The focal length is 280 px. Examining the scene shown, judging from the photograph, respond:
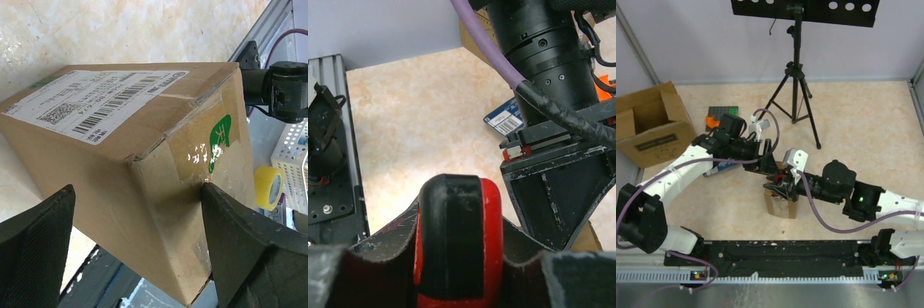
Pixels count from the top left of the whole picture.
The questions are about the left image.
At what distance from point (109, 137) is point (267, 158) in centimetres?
68.8

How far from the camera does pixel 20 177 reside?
0.256 m

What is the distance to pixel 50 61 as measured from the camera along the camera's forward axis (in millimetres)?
255

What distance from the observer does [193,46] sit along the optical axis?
418 millimetres

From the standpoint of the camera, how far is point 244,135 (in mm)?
173

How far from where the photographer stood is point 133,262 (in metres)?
0.179

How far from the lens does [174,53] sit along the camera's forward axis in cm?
38.7

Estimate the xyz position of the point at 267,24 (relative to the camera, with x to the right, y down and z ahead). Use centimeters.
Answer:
(23.8, -27.3, 59.1)

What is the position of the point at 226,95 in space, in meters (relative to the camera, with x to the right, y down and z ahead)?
(0.038, -0.031, 0.149)

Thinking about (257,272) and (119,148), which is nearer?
(257,272)

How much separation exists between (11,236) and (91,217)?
0.115 meters

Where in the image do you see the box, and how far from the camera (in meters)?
[119,154], 0.118 meters

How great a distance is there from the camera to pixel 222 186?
163 millimetres

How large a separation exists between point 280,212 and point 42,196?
68.6 cm

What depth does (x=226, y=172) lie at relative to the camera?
163 mm

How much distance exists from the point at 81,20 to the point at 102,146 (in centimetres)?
19.8

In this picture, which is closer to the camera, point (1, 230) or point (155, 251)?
point (1, 230)

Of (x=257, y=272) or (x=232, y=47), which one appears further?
(x=232, y=47)
